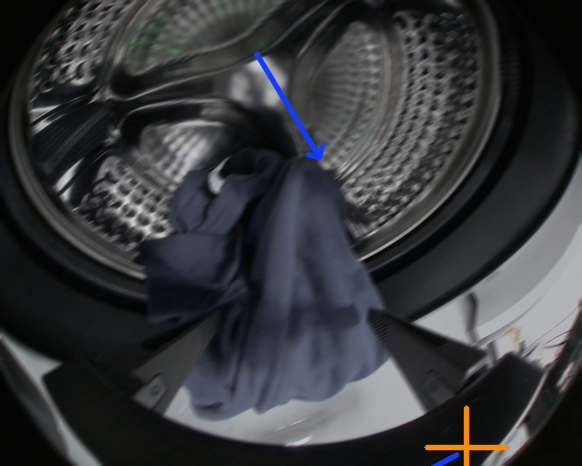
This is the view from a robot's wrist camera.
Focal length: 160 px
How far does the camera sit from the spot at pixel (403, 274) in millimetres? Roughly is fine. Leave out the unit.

126

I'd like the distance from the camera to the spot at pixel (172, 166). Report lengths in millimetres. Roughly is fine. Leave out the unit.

219

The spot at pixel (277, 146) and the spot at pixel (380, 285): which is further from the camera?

spot at pixel (277, 146)

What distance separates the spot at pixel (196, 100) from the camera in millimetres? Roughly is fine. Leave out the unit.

158

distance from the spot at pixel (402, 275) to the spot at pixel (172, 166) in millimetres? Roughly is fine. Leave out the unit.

358

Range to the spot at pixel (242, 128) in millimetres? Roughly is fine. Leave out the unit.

213

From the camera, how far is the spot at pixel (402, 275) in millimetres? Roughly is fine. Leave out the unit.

126

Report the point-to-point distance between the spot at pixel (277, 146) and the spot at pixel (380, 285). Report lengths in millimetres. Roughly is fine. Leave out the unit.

244

